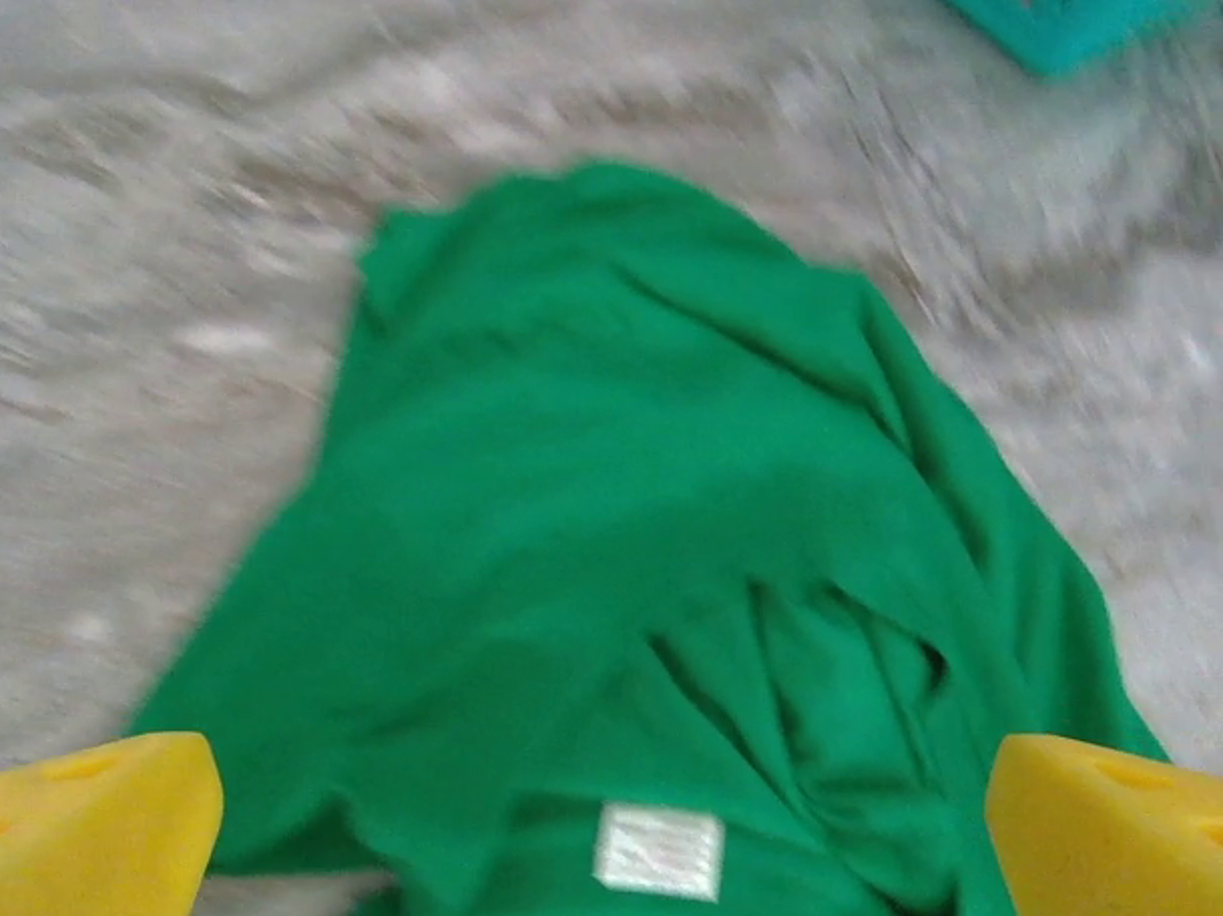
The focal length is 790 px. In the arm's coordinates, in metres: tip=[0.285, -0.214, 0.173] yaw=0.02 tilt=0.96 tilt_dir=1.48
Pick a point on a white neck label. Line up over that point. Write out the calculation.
White neck label: at (659, 846)
Spot straight below the gripper: (522, 856)
Error right in the image: about 0.036 m
Error up in the image: about 0.002 m
Image right, in the arm's axes = (cos(yaw), sin(yaw)) = (cos(0.02), sin(0.02)) = (1.000, 0.020)
Image up, in the arm's axes = (-sin(yaw), cos(yaw)) = (-0.020, 1.000)
Move = error right * image right + error up * image up = 0.036 * (1.000, 0.020) + 0.002 * (-0.020, 1.000) = (0.036, 0.003) m
Goal = tip + move = (0.285, -0.214) + (0.036, 0.003) = (0.321, -0.211) m
Length of the move = sqrt(0.036^2 + 0.003^2) = 0.036 m
Lined up already (within 0.02 m)? 0.036 >= 0.02, so no
